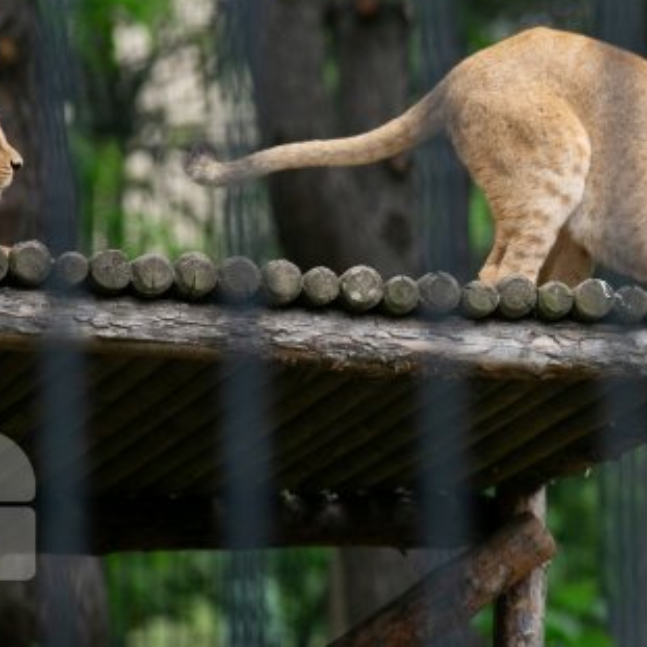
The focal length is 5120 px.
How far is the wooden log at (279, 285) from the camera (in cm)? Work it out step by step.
Endpoints: (281, 258), (281, 306)
Actual size: about 10.9 cm
Apparent size = 306 - 258 = 48 px
Distance from the camera = focal length * actual size / apparent size = 5120 * 10.9 / 48 = 1162.7 cm
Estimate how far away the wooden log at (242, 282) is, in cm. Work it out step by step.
Endpoints: (237, 255), (237, 303)
Actual size: about 10.6 cm
Apparent size = 303 - 255 = 48 px
Distance from the camera = focal length * actual size / apparent size = 5120 * 10.6 / 48 = 1130.7 cm
